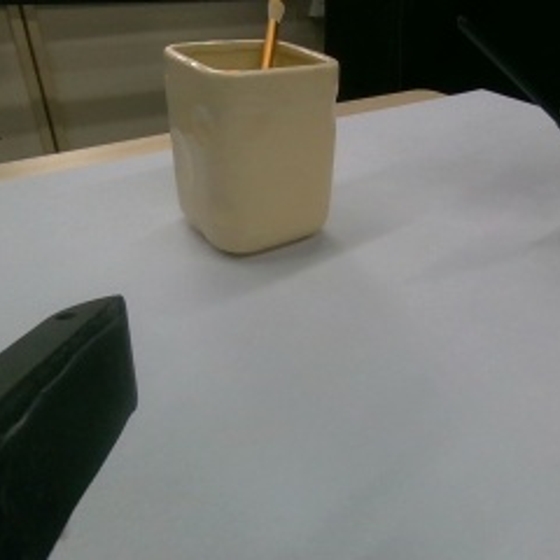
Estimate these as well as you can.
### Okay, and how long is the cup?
13.7 cm

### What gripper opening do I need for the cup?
9.5 cm

